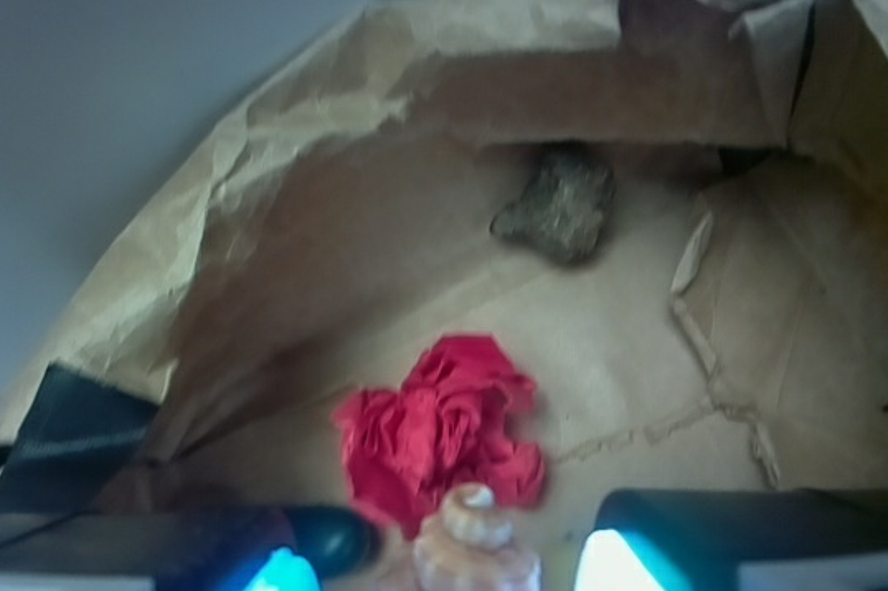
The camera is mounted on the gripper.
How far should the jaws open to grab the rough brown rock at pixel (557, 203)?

Around 30 mm.

